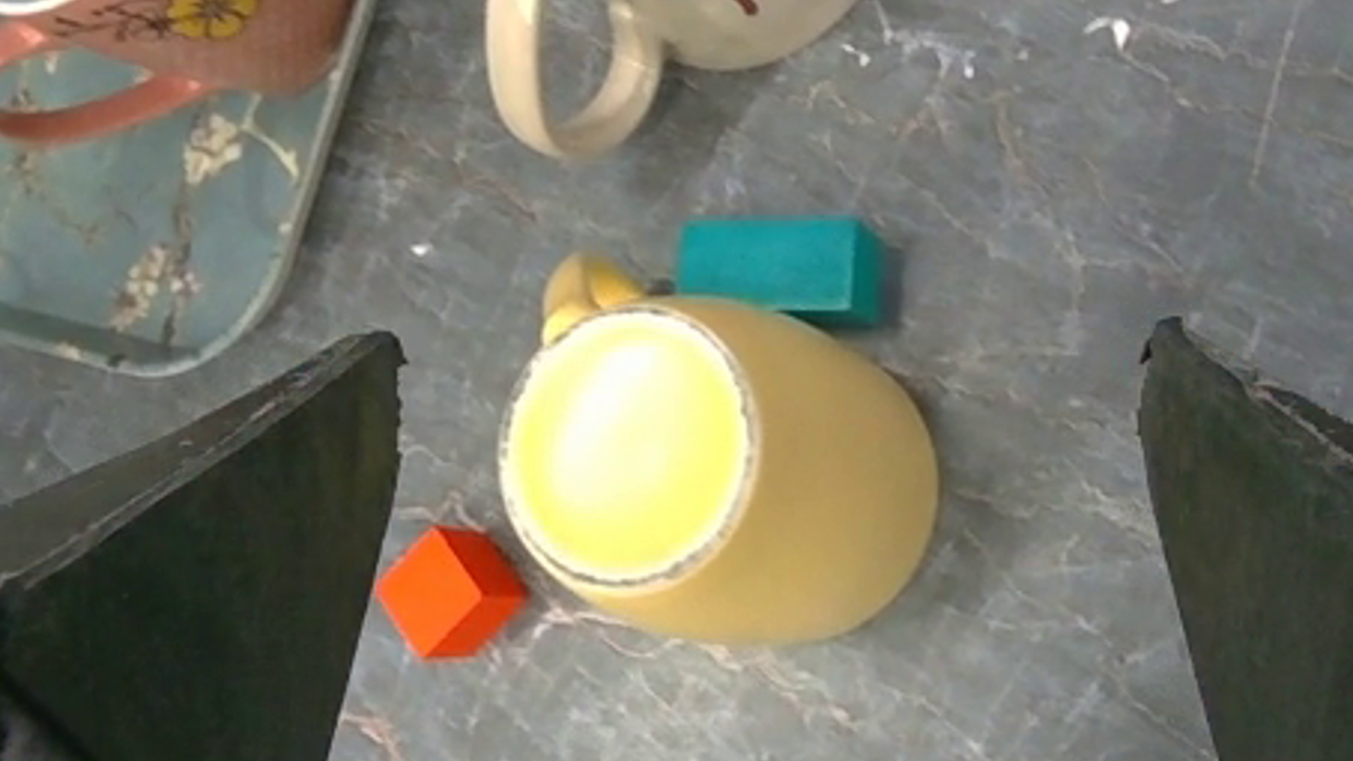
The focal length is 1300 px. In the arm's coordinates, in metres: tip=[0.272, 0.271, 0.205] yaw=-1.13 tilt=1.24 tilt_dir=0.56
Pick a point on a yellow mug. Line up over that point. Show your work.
Yellow mug: pixel (712, 446)
Where the gripper would land: (1023, 517)
Error right in the image ≈ -0.044 m
Error up in the image ≈ 0.005 m
Image right, in the arm's axes = (cos(yaw), sin(yaw)) = (cos(-1.13), sin(-1.13)) = (0.427, -0.904)
Image up, in the arm's axes = (-sin(yaw), cos(yaw)) = (0.904, 0.427)
Move = error right × image right + error up × image up = -0.044 × (0.427, -0.904) + 0.005 × (0.904, 0.427) = (-0.014, 0.042) m
Target = tip + move = (0.272, 0.271) + (-0.014, 0.042) = (0.258, 0.313) m
Length of the move = √((-0.014)² + 0.042²) = 0.044 m
Already lined up (within 0.02 m)? 0.044 ≥ 0.02, so no
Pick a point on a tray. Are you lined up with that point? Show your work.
Tray: pixel (97, 252)
Where the gripper would land: (1023, 517)
Error right in the image ≈ -0.313 m
Error up in the image ≈ 0.099 m
Image right, in the arm's axes = (cos(yaw), sin(yaw)) = (cos(-1.13), sin(-1.13)) = (0.427, -0.904)
Image up, in the arm's axes = (-sin(yaw), cos(yaw)) = (0.904, 0.427)
Move = error right × image right + error up × image up = -0.313 × (0.427, -0.904) + 0.099 × (0.904, 0.427) = (-0.044, 0.325) m
Target = tip + move = (0.272, 0.271) + (-0.044, 0.325) = (0.228, 0.596) m
Length of the move = √((-0.044)² + 0.325²) = 0.328 m
Lined up (within 0.02 m)? 0.328 ≥ 0.02, so no
